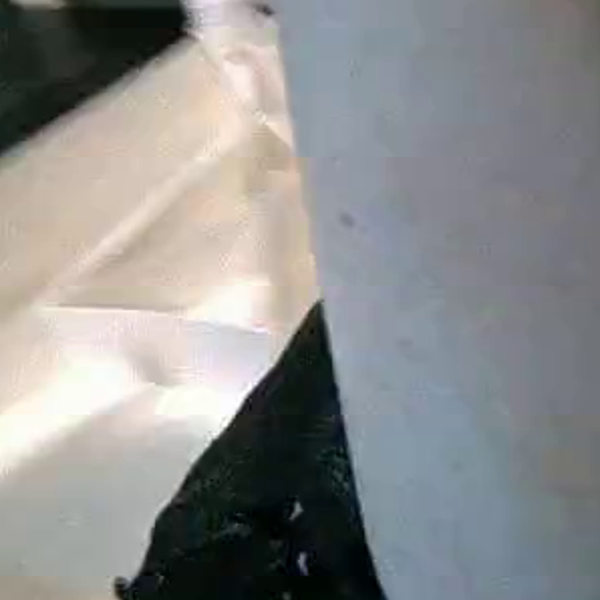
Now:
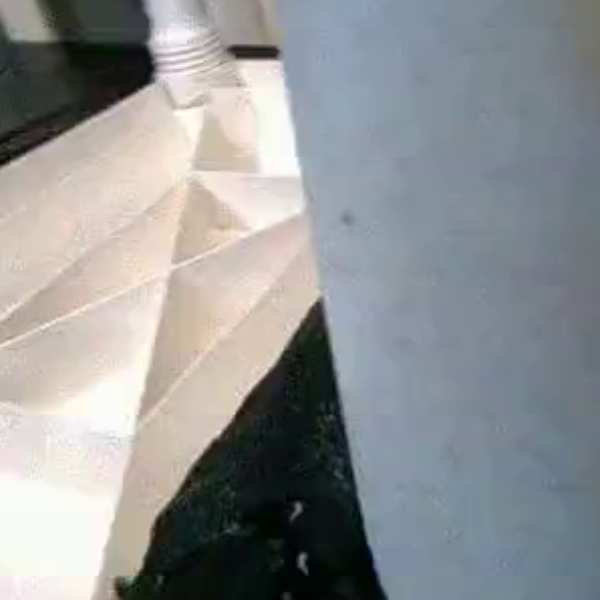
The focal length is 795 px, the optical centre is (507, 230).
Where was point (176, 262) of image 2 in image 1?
[255, 202]
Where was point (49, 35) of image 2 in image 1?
[57, 1]
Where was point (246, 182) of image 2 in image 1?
hidden
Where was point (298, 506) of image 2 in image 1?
on the gripper
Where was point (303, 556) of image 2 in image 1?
on the gripper
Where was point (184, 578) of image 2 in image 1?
on the gripper
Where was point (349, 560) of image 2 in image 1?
on the gripper
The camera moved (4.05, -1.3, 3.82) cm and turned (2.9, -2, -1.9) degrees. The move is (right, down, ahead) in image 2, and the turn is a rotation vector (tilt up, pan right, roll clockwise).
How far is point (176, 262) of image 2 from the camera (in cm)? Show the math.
Match in image 1: (255, 202)
Lens distortion: small
Corrected for the turn = (255, 202) rotated by (-2.9, 2, 1.9) degrees = (286, 235)
Shift in x = 286 - 176 = 110 px
Pixels from centre = 286 - 507 = -221 px
Depth = (focal length * move right - pixels from centre * move ahead) / shift = (795 * 4.05 - (-221) * 3.82) / 110 = (3219.75 - (-844.22)) / 110 = 4063.97 / 110 = 36.9 cm
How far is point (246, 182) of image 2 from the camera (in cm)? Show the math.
Match in image 1: hidden, so can't triangulate
Depth by eye ≈ 42.2 cm
